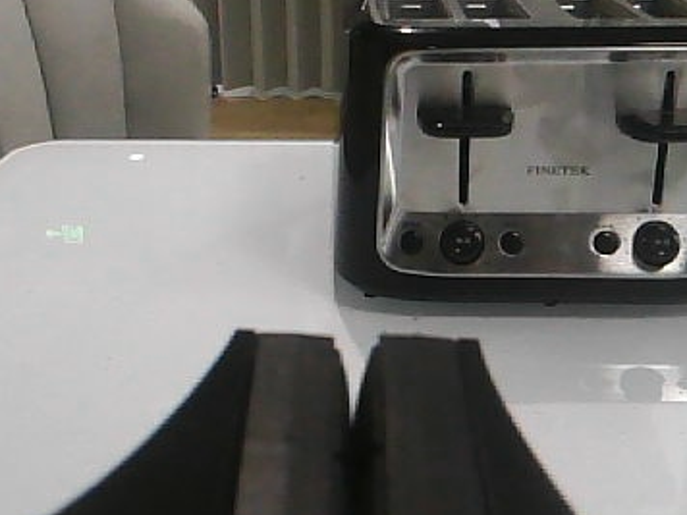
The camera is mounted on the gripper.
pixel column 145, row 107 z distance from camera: 159 centimeters.
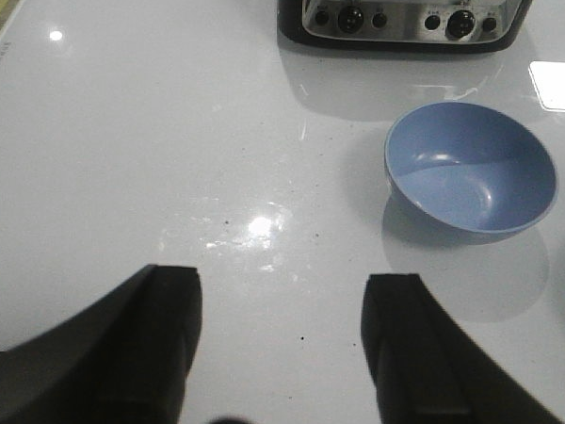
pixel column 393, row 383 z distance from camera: 9 centimeters.
